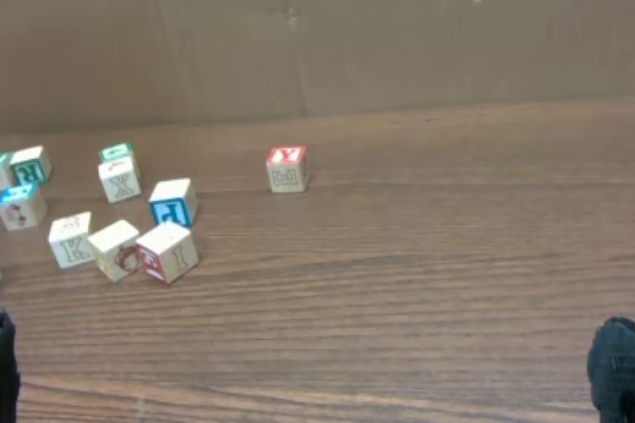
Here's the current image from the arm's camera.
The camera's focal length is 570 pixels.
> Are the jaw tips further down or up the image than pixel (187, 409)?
up
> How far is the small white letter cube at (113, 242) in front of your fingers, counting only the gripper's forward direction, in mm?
roughly 281 mm
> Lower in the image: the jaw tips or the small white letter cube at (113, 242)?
the jaw tips
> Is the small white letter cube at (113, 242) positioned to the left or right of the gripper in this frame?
left
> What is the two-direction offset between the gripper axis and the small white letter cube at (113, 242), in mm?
left 154 mm, down 178 mm
